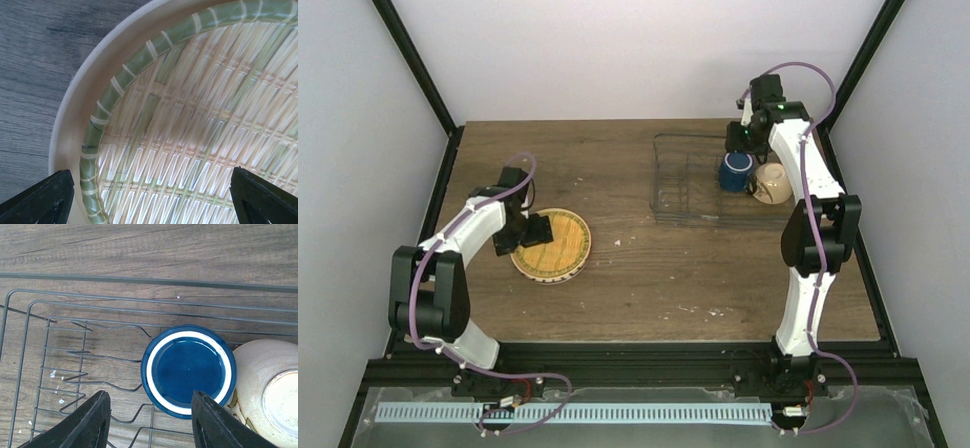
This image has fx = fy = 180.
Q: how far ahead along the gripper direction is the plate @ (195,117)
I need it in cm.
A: 1.8 cm
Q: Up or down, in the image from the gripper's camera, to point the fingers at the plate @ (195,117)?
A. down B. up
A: B
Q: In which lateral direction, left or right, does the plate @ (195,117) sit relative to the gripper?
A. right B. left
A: A
